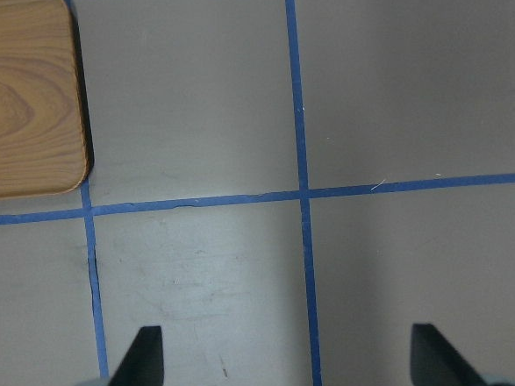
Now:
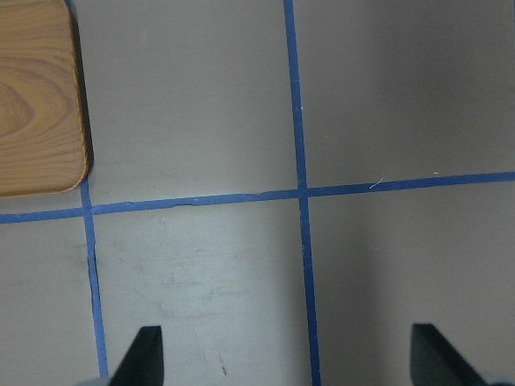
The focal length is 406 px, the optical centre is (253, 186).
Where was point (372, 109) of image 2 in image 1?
[374, 110]
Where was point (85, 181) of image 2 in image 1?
[85, 181]
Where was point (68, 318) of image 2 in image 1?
[69, 318]
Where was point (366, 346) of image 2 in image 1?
[367, 348]
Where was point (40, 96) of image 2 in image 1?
[40, 97]
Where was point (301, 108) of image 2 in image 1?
[302, 109]
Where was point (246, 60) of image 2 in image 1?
[247, 60]
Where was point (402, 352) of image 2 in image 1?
[403, 353]
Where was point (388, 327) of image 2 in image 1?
[389, 329]
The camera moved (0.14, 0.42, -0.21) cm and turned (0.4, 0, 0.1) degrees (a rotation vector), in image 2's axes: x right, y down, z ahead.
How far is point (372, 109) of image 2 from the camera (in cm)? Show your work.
In image 1: (374, 110)
Lens distortion: small
With the camera's turn undone = (374, 110) rotated by (-0.4, 0, -0.1) degrees = (374, 113)
Disparity in y = 113 - 109 = 4 px, too small to triangulate
Depth by eye ≈ 44.1 cm
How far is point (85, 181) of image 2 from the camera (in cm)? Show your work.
In image 1: (85, 181)
Lens distortion: small
With the camera's turn undone = (85, 181) rotated by (-0.4, 0, -0.1) degrees = (85, 184)
Disparity in y = 184 - 181 = 3 px, too small to triangulate
Depth by eye ≈ 45.5 cm
